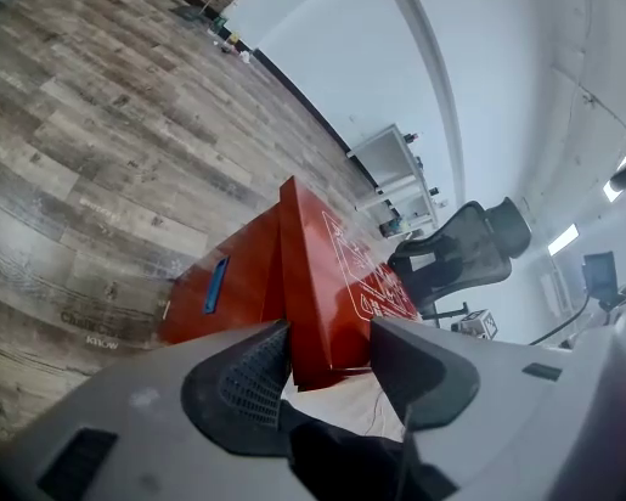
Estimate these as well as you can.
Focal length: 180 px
closer to camera: pixel (x=427, y=136) or pixel (x=388, y=93)? -> Pixel (x=388, y=93)
Compute the depth of pixel (x=263, y=68) in camera coordinates. Round it. -> 1.2 metres
Quick check: how far is pixel (x=427, y=136) from pixel (x=484, y=116)? Round it. -> 0.8 metres
What depth would a depth sensor at the camera report for pixel (x=484, y=116)? Round it. -> 1.4 metres
If I drew a straight line from pixel (x=401, y=204) to pixel (x=477, y=294), how long would it be? Round it. -> 2.0 metres
what is distance of pixel (x=401, y=204) to the camera
Round it. -> 3.1 metres
Depth to pixel (x=311, y=123), please. Round it. -> 1.7 metres
does pixel (x=477, y=294) exceed 5 metres in distance from the camera -> No
